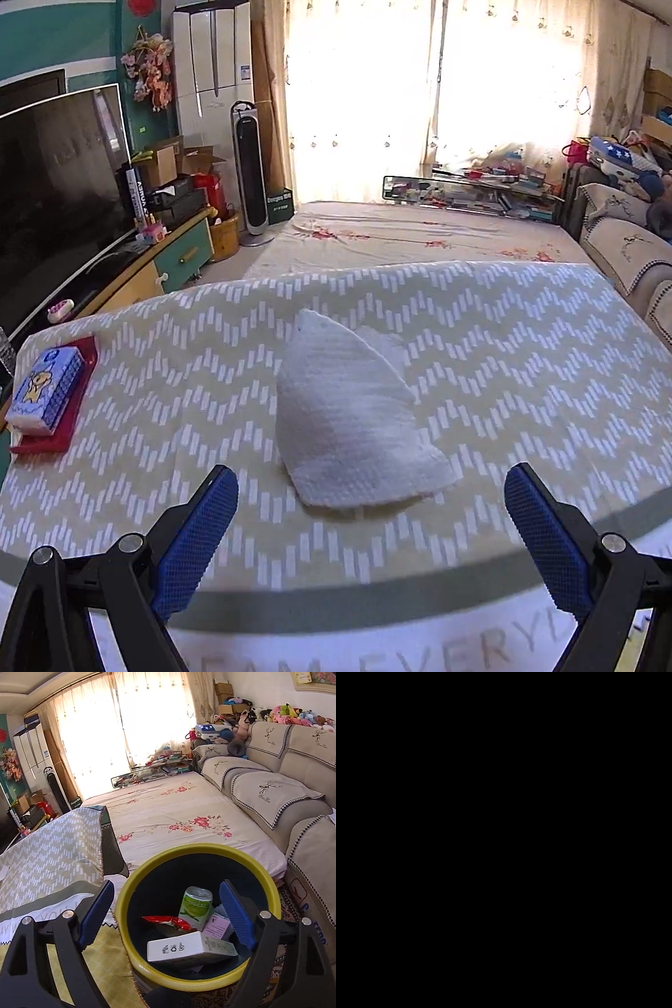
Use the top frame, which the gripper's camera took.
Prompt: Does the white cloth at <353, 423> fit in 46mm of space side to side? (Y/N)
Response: N

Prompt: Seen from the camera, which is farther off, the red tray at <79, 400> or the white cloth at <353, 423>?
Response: the red tray

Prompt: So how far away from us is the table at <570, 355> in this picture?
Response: around 24.7cm

